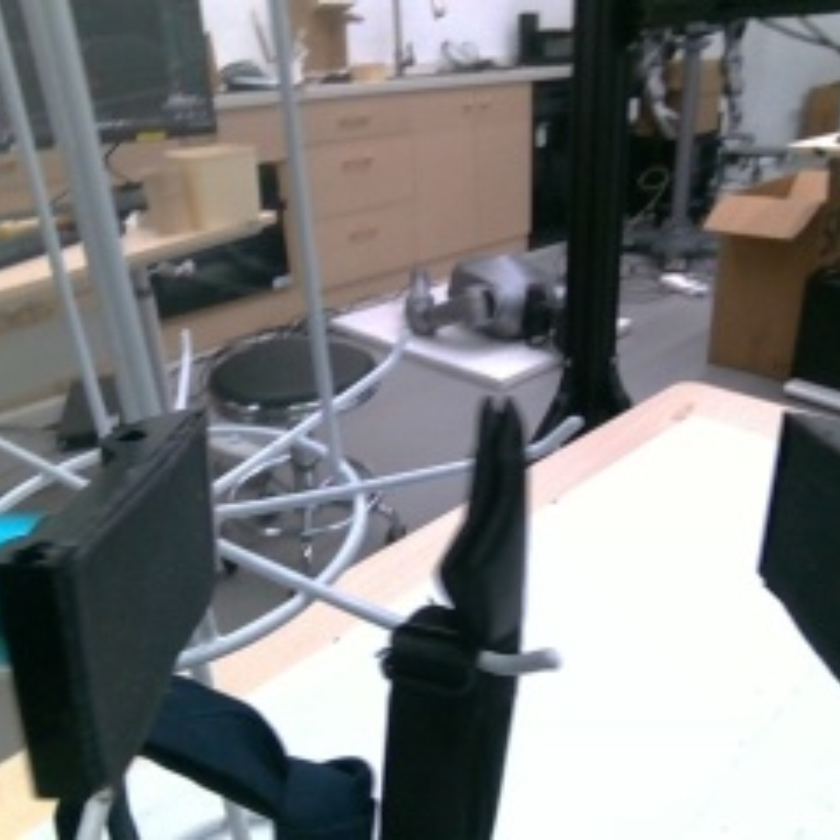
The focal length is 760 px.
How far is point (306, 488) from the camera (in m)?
1.53
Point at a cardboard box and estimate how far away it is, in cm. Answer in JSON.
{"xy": [796, 225], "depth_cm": 201.1}
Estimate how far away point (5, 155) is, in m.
2.13
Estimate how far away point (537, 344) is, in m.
2.51
